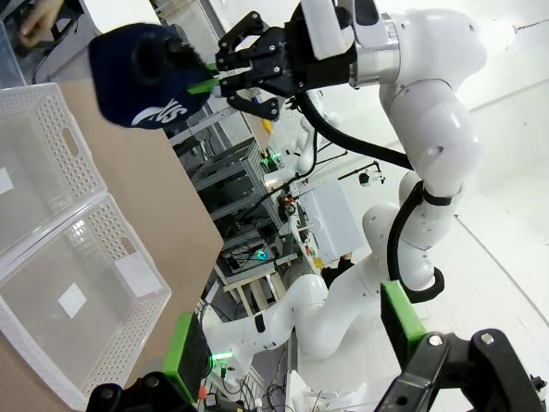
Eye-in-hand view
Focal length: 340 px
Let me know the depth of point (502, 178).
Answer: 332.9 cm.
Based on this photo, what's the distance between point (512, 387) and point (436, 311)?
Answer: 250.0 cm.
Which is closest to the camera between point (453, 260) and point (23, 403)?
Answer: Point (23, 403).
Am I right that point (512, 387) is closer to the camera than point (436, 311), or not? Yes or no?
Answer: Yes.
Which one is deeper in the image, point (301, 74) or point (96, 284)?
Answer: Point (96, 284).
